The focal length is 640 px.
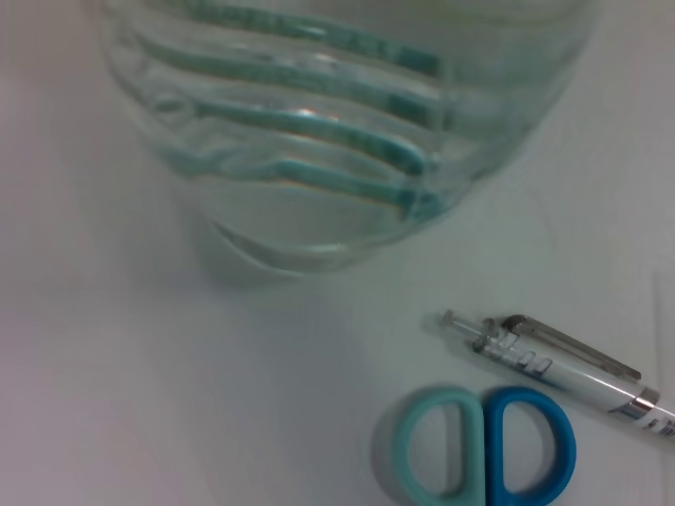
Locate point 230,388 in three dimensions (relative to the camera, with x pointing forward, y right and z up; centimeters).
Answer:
(18.3, -2.8, -3.8)

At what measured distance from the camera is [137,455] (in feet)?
0.588

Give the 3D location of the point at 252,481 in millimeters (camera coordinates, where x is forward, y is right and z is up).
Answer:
(181, -22, -63)

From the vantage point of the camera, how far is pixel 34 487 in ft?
0.579

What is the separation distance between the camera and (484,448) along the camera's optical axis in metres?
0.186

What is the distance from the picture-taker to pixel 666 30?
0.203 m

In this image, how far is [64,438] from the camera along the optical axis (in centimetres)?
17.8

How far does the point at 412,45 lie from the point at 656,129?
0.261 ft

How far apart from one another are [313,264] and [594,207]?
8.7cm

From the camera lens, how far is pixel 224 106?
0.601ft

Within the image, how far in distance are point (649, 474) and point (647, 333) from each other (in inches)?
1.63

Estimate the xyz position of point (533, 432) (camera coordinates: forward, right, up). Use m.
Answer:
(0.188, 0.059, -0.052)

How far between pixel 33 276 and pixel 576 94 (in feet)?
0.554

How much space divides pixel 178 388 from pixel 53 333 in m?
0.038

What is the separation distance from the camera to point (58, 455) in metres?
0.178

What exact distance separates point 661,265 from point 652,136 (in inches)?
1.56

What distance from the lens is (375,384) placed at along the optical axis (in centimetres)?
18.6

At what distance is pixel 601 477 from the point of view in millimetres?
189
